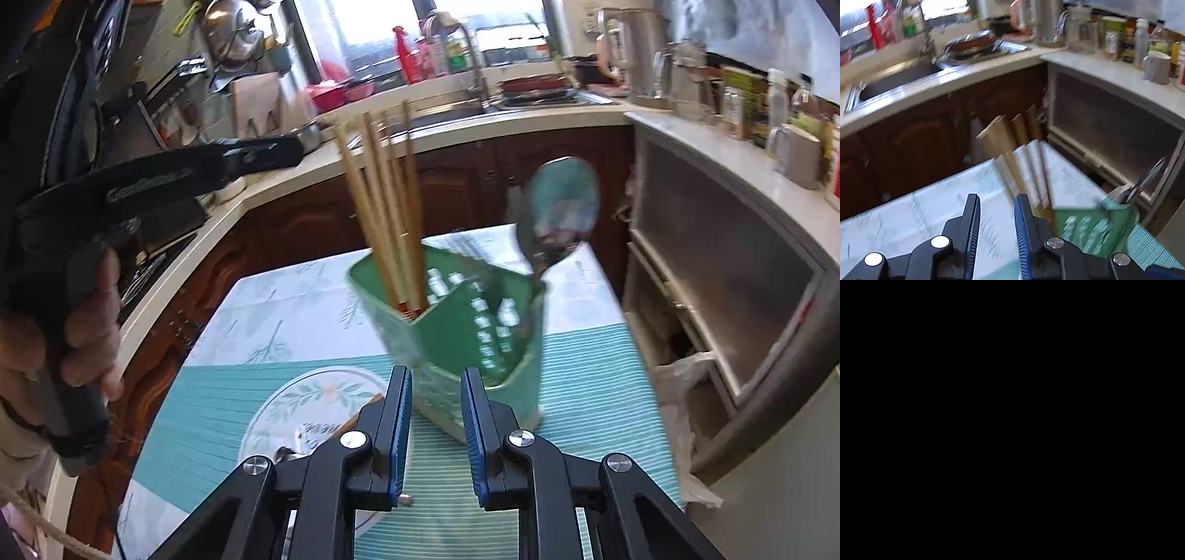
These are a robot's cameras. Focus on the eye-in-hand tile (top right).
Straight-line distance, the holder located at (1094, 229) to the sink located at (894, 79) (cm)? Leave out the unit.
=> 90.6
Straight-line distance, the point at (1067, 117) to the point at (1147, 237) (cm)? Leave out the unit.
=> 58.6
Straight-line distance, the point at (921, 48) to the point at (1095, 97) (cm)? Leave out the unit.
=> 84.6
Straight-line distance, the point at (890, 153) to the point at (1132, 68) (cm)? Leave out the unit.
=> 88.2
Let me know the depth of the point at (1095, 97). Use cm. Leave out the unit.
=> 67.7
